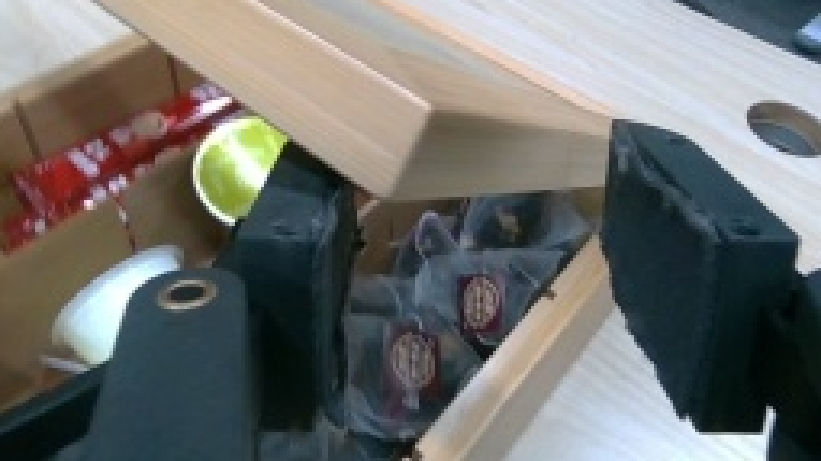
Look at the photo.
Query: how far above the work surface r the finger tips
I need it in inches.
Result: 7.4 in
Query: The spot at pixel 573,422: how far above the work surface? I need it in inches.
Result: 0.0 in
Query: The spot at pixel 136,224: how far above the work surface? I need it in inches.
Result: 2.2 in
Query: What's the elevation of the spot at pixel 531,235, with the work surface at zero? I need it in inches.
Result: 2.3 in
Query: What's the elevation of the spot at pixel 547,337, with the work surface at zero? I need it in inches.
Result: 3.0 in
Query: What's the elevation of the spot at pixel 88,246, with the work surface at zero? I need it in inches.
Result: 2.4 in
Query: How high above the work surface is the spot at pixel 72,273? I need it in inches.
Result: 2.1 in
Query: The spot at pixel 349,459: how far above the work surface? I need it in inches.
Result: 1.2 in
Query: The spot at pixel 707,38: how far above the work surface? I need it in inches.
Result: 0.0 in
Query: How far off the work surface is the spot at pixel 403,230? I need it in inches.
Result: 1.9 in
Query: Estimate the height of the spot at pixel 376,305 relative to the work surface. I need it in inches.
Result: 2.3 in
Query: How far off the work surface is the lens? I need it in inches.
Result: 10.5 in
